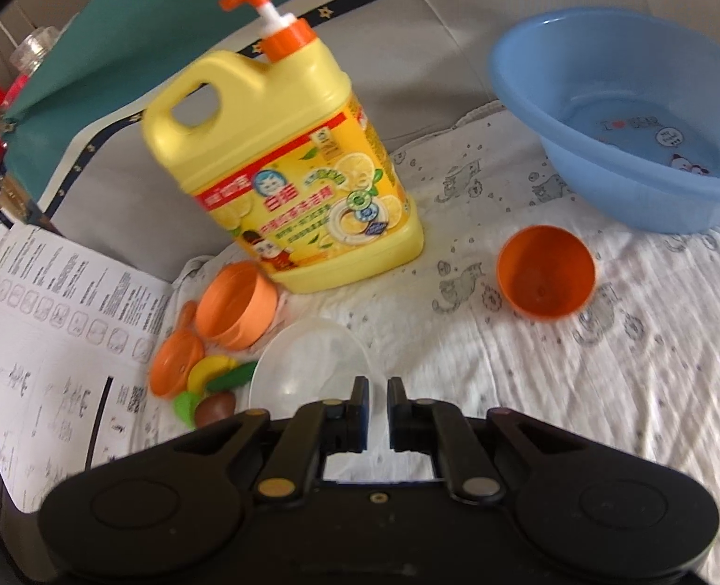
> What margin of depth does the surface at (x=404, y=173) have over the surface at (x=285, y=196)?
About 9 centimetres.
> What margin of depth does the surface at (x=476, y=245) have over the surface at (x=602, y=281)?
About 6 centimetres.
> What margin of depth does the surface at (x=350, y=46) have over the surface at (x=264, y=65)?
About 11 centimetres.
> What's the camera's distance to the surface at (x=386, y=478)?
About 21 centimetres.
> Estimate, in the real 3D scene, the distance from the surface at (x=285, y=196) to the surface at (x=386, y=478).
About 21 centimetres.
